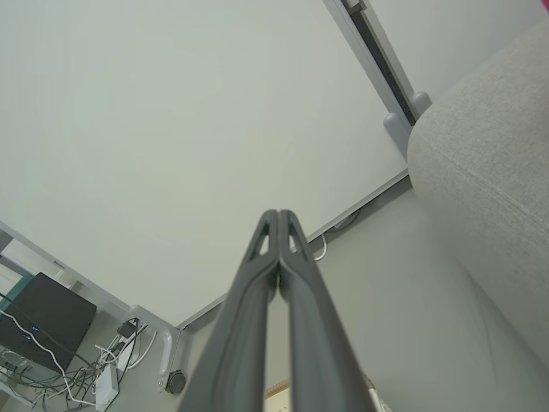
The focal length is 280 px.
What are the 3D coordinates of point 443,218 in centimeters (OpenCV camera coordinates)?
(21.8, 1.7, 35.2)

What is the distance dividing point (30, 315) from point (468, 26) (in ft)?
8.043

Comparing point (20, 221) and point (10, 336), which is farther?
point (10, 336)

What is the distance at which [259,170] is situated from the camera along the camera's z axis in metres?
0.721

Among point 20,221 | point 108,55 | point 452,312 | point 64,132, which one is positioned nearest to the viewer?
point 452,312

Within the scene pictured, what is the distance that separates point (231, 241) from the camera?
82.5cm

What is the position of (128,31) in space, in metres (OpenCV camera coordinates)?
(-0.293, -0.352, 0.552)

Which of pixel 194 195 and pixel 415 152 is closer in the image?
pixel 415 152

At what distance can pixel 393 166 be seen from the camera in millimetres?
744

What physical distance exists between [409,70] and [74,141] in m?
0.800

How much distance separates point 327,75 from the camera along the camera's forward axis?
0.621m

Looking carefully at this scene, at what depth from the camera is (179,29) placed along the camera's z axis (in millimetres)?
558

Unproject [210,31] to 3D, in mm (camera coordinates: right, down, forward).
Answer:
(-132, -356, 564)

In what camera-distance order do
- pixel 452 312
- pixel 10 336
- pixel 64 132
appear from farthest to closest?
pixel 10 336, pixel 64 132, pixel 452 312

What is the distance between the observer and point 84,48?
561 mm

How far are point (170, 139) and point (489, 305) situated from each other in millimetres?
738

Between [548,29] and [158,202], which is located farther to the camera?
[158,202]

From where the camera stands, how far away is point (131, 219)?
30.07 inches

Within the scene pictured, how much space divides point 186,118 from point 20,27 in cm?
35.7

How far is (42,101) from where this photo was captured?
60.4 centimetres

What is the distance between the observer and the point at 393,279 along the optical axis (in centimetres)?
64.5

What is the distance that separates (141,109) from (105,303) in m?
2.053

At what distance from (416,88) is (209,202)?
0.591 meters
